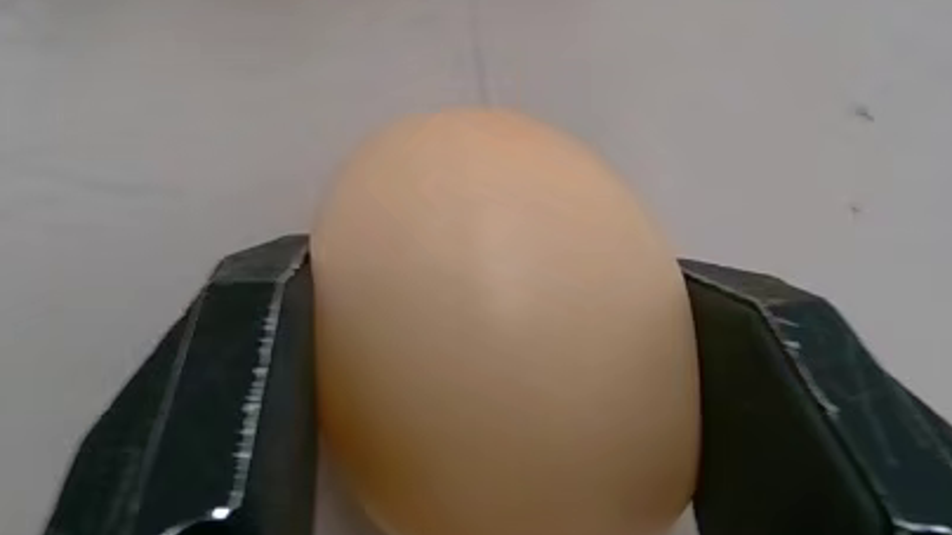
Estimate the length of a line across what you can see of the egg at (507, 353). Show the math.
Actual size ~ 3.5 cm
Opposite edges: (317, 361), (694, 346)
Size in pixels = sqrt((694 - 317)**2 + (361 - 346)**2) = 377 px
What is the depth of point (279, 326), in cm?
7.7
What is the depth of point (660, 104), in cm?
12.5
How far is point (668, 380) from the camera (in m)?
0.082
